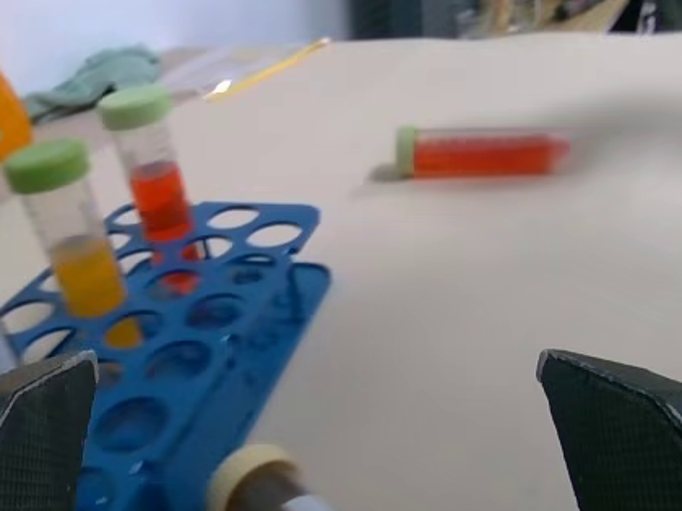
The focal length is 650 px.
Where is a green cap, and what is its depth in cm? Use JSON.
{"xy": [51, 164], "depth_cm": 24.1}
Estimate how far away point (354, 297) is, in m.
0.353
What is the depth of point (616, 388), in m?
0.081
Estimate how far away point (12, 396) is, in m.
0.075
